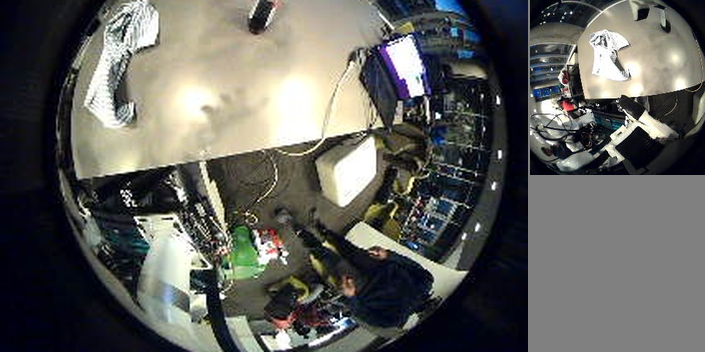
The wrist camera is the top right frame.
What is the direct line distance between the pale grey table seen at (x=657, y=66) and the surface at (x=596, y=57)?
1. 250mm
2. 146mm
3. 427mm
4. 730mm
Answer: 3
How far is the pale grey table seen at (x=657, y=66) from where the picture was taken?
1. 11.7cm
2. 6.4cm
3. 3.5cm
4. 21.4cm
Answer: 4
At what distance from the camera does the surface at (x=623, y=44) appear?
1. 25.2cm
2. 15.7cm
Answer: 1
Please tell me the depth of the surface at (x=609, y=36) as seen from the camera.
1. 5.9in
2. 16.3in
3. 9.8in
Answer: 3
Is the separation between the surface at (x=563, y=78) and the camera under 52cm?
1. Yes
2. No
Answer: 2
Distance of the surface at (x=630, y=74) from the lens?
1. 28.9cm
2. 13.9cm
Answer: 1
